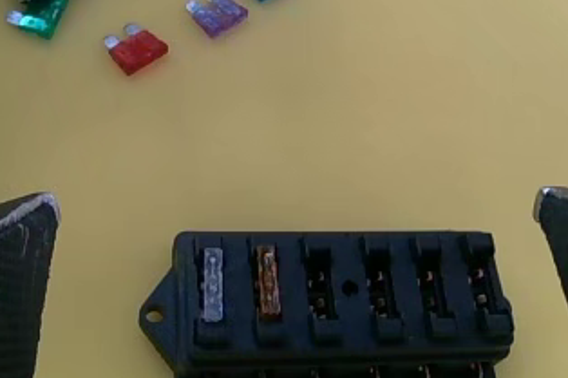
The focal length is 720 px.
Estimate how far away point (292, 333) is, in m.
0.189
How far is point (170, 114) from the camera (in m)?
0.243
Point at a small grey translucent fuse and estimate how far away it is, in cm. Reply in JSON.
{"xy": [212, 255], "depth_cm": 19.6}
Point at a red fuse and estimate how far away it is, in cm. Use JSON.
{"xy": [132, 51], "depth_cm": 25.2}
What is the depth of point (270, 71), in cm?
25.7
